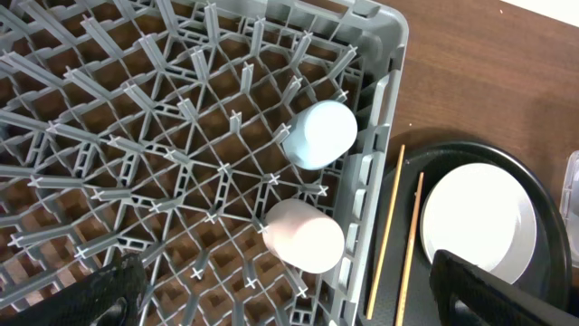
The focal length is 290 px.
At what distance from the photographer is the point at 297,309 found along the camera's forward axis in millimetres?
374

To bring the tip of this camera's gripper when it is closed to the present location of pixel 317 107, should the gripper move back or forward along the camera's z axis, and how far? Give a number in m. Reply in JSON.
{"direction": "forward", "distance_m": 0.205}

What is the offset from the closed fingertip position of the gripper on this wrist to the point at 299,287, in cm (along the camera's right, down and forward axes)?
(1.2, 10.9, 24.3)

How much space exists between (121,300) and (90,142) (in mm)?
327

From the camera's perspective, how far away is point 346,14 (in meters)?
0.352

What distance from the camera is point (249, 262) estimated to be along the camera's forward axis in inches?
14.31

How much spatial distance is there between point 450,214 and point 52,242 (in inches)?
20.68

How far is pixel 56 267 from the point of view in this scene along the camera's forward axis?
1.107 feet

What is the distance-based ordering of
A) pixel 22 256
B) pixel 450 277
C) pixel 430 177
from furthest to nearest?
pixel 430 177, pixel 22 256, pixel 450 277

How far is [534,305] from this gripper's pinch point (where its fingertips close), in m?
0.062

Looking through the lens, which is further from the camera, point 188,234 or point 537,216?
point 537,216

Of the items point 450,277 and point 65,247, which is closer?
point 450,277

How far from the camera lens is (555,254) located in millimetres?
455

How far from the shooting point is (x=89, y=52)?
362 millimetres

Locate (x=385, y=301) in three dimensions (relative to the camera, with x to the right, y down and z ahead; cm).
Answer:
(13.3, 19.1, 40.6)

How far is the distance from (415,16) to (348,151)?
25.1 centimetres

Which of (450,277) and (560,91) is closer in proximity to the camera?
(450,277)

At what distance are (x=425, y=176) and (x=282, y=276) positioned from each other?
25.1cm

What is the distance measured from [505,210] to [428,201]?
0.466ft

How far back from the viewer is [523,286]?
44.9 centimetres

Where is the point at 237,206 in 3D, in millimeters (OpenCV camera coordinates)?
(-67, 54, 374)

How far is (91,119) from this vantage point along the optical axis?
355 millimetres

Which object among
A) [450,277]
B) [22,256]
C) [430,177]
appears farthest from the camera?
[430,177]

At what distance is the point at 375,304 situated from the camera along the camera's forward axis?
15.88 inches

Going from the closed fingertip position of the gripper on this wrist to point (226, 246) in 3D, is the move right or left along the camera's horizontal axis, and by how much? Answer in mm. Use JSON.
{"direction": "left", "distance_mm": 80}

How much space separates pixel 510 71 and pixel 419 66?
0.553 ft

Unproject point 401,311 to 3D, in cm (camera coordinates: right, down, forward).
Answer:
(15.4, 20.5, 40.6)
